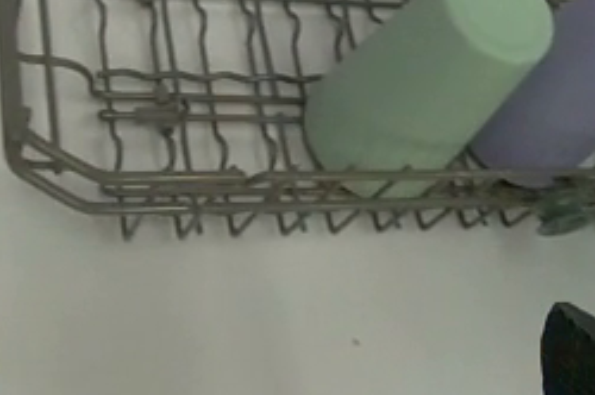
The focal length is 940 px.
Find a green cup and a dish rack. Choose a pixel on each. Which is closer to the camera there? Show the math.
Green cup: pixel (405, 101), depth ≈ 45.5 cm
Dish rack: pixel (163, 63), depth ≈ 52.2 cm
Compare the depths: 45.5 < 52.2
Closer: green cup
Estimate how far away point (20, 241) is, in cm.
45.9
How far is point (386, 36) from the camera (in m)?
0.46
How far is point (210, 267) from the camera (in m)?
0.49
